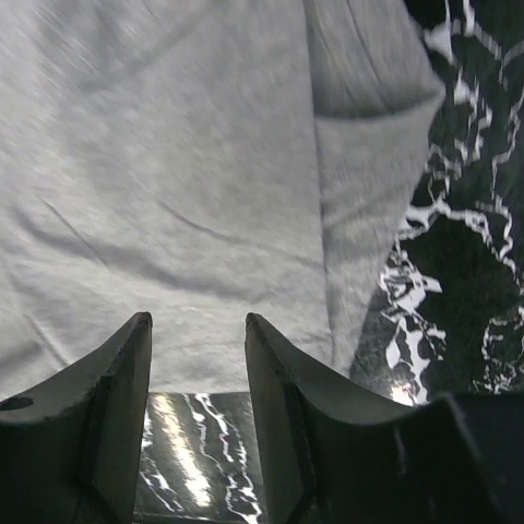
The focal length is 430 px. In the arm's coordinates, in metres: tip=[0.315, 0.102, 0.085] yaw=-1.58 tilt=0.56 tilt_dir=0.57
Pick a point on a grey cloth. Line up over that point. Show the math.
Grey cloth: pixel (69, 166)
Going straight down, the gripper lands at: (244, 250)
Offset right in the picture: about -0.093 m
Offset up in the picture: about 0.037 m
Picture right, in the arm's axes = (cos(yaw), sin(yaw)) = (cos(-1.58), sin(-1.58)) = (-0.009, -1.000)
Picture up, in the arm's axes = (-sin(yaw), cos(yaw)) = (1.000, -0.009)
Move = offset right * picture right + offset up * picture up = -0.093 * (-0.009, -1.000) + 0.037 * (1.000, -0.009) = (0.038, 0.093) m
Goal = tip + move = (0.315, 0.102) + (0.038, 0.093) = (0.353, 0.195) m
Distance to move = sqrt(0.038^2 + 0.093^2) = 0.100 m
Lined up to begin with (within 0.02 m)? 0.100 >= 0.02, so no
